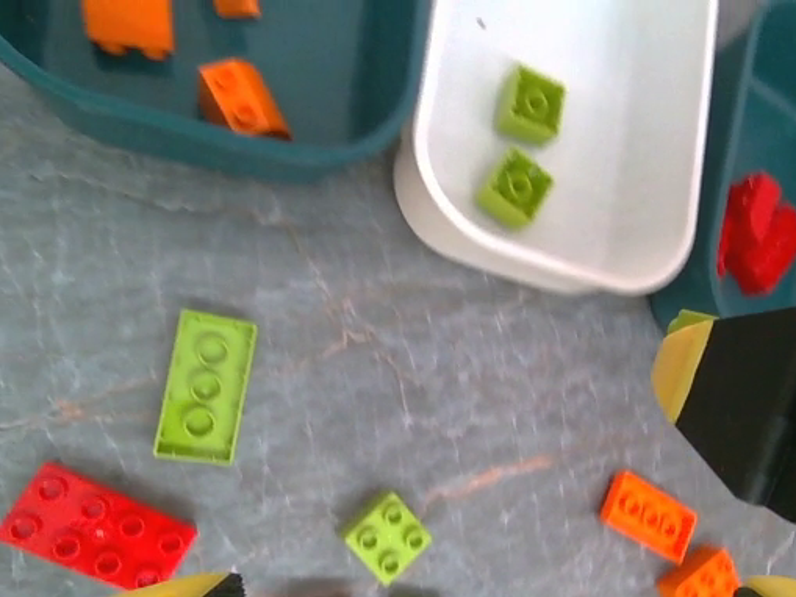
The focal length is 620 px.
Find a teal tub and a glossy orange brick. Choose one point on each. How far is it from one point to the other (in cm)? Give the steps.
Teal tub: at (340, 61), depth ≈ 31.5 cm
Glossy orange brick: at (118, 24), depth ≈ 25.4 cm
Difference in the image plane ≈ 8.0 cm
Depth difference = 31.5 - 25.4 = 6.1 cm
Distance = sqrt(difference in the image plane^2 + depth difference^2) = sqrt(8.0^2 + 6.1^2) = 10.1 cm
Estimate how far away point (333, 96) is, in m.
0.31
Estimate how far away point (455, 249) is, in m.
0.31
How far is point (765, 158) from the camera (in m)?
0.46
